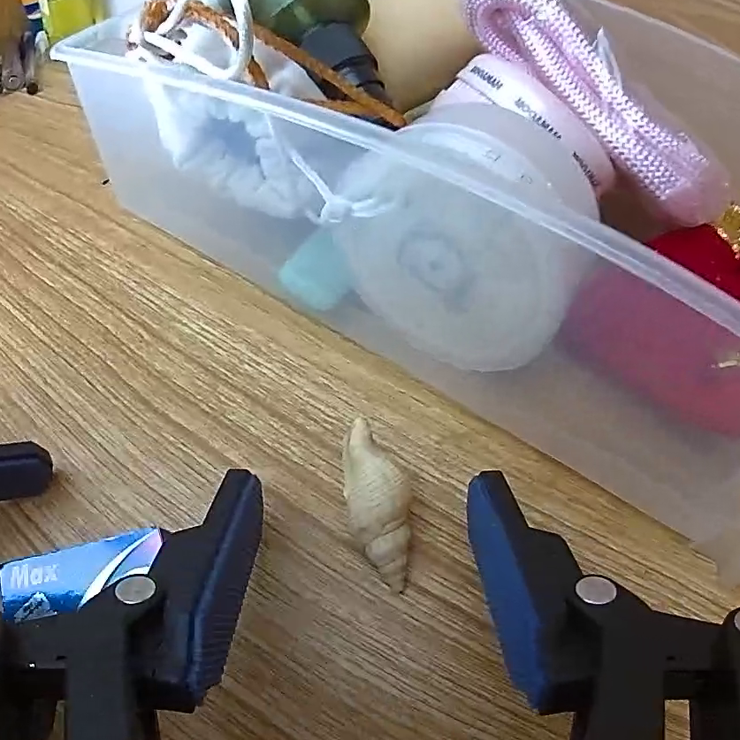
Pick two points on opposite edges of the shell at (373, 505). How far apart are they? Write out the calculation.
Real size ≈ 1.5 cm
Endpoints: (347, 505), (410, 505)
Size in pixels = 410 - 347 = 63 px
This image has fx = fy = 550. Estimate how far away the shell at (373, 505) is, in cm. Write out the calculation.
Depth = focal length · real size / size in pixels = 550 · 1.5 / 63 = 13.1 cm
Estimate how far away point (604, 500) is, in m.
0.131
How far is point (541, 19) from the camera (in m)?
0.136
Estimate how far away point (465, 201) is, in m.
0.091
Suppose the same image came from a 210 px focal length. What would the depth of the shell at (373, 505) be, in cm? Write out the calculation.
Depth = focal length · real size / size in pixels = 210 · 1.5 / 63 = 5.0 cm
